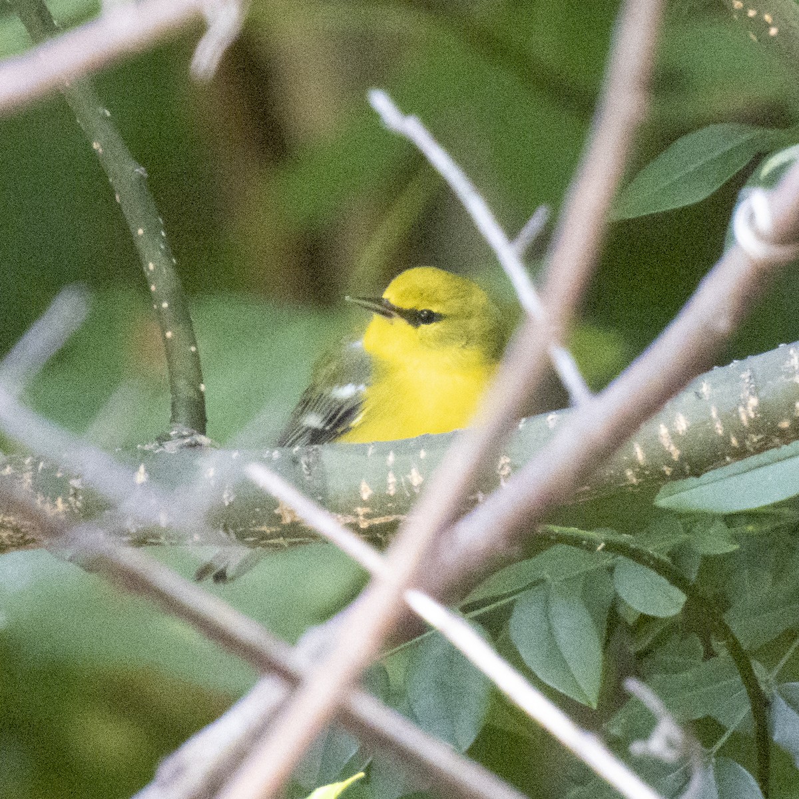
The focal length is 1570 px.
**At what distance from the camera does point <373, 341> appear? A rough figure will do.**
Point <373, 341> sits about 42 centimeters away.

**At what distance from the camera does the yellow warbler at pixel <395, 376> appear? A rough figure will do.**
The yellow warbler at pixel <395, 376> sits about 41 centimeters away.

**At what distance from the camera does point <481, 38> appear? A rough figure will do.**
Point <481, 38> sits about 38 centimeters away.

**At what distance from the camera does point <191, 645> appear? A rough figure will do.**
Point <191, 645> sits about 40 centimeters away.

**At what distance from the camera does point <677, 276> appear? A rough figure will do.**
Point <677, 276> sits about 37 centimeters away.

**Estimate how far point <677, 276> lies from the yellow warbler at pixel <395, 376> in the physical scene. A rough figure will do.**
~8 centimeters

